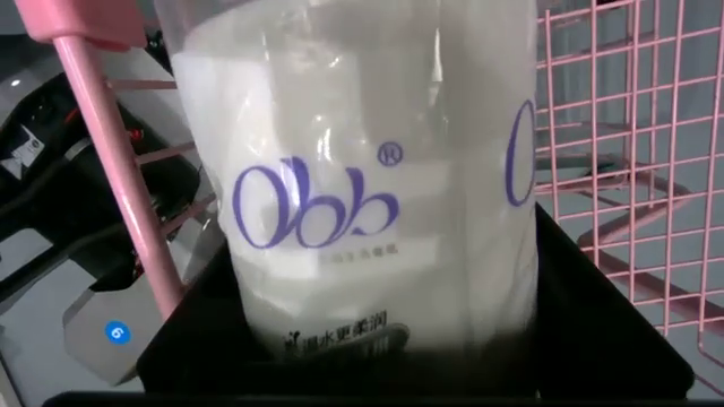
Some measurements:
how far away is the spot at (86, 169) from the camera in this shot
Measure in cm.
It's 65.8 centimetres away.
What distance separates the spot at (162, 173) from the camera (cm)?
Depth: 63.1 centimetres.
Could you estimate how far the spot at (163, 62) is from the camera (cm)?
Maybe 56.3 centimetres.
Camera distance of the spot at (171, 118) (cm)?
59.2 centimetres from the camera.
